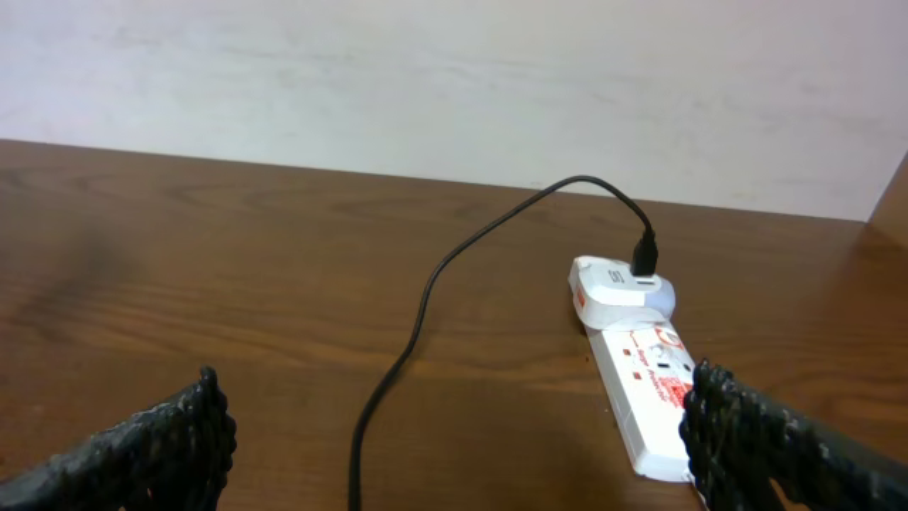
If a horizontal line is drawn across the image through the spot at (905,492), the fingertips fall above it.
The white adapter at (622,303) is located 0.267 meters from the end effector's fingertips.
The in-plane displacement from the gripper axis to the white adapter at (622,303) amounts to 0.123 meters right and 0.099 meters down.
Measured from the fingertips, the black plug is 0.286 meters away.
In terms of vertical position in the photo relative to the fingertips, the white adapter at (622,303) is further up.
